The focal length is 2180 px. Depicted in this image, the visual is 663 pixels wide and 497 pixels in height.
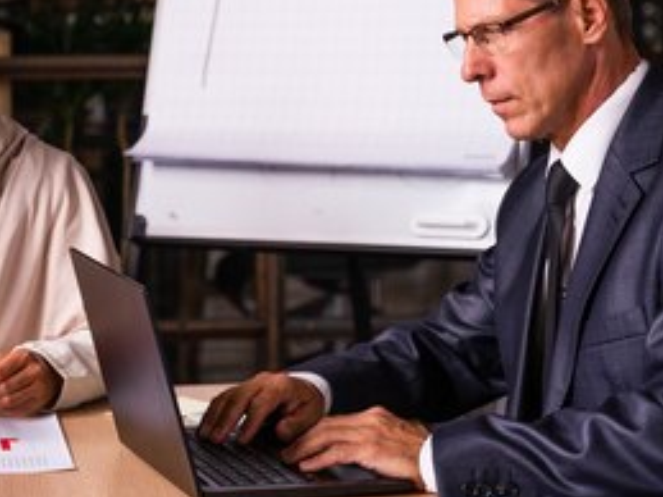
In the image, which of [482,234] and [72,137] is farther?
[72,137]

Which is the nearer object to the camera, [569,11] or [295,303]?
[569,11]

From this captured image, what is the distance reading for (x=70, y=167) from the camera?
297 centimetres

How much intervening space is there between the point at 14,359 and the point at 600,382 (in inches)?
27.0

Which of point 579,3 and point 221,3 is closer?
point 579,3

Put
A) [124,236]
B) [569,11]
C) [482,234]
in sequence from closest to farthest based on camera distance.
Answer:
[569,11] → [482,234] → [124,236]

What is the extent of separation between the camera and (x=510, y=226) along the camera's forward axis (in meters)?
2.50

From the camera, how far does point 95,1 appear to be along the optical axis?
4.25m

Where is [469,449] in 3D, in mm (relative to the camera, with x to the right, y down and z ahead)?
(133, 193, 2102)

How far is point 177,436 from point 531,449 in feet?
1.12

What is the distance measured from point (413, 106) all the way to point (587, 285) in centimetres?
119

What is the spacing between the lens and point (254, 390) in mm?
2306

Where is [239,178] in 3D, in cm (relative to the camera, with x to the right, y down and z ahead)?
(-15, -12, 357)

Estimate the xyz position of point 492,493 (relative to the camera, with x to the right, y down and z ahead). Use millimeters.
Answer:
(154, 233, 2092)

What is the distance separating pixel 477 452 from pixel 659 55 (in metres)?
2.38

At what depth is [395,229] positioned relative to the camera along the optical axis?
3443mm

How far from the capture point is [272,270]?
170 inches

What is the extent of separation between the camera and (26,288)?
2.94m

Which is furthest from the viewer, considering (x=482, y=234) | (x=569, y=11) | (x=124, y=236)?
(x=124, y=236)

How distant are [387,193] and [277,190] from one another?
0.19m

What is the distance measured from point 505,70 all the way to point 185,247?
1373 millimetres

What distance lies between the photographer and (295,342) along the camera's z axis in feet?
14.3

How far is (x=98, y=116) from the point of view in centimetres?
426
